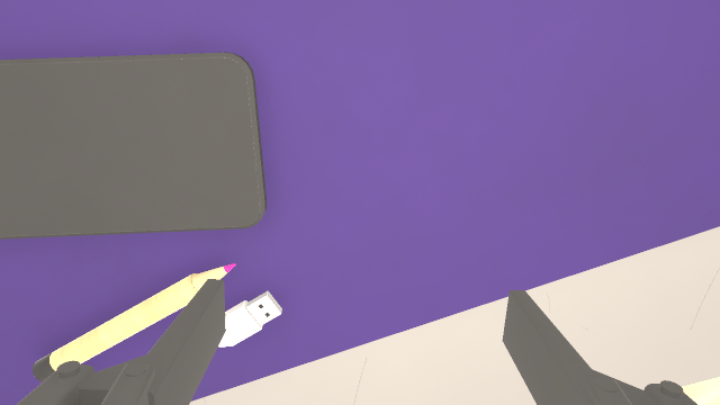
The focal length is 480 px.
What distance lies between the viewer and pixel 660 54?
0.651 ft

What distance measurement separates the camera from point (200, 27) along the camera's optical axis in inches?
7.40

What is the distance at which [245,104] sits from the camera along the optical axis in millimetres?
190

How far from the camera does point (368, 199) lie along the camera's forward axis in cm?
21.3

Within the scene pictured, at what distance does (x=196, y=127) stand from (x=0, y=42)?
0.269ft

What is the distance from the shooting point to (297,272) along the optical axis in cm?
22.3

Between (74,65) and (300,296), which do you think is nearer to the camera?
(74,65)

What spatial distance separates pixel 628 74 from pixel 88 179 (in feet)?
0.754

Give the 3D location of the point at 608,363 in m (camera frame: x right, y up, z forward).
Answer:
(0.129, -0.084, 0.247)

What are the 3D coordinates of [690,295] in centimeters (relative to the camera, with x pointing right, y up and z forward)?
(16.4, -4.6, 23.6)

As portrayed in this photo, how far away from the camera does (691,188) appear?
0.714 feet

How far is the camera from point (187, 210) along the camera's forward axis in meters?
0.203

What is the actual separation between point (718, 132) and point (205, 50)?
8.78 inches

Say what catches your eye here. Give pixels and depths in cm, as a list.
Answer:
- USB stick (249, 318): 22.1 cm
- marker (127, 323): 21.5 cm
- phone (128, 145): 19.3 cm

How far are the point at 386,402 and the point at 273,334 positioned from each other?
71 mm

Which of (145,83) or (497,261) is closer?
(145,83)

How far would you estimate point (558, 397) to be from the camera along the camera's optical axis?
0.123 meters
